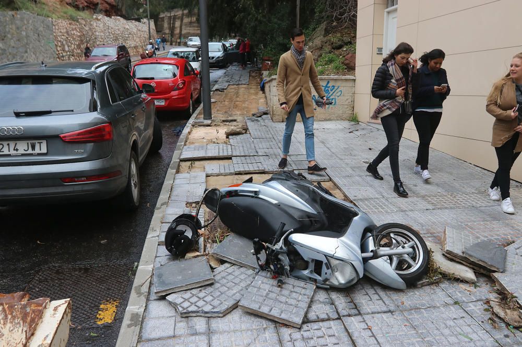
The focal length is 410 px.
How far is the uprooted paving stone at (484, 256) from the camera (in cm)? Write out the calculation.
Edge pixels: (464, 249), (505, 268)
Actual size ≈ 38.8 cm
Size in the image = √((505 - 464)² + (268 - 249)²) = 45 px
Depth = focal length × actual size / size in the image = 410 × 38.8 / 45 = 353.5 cm
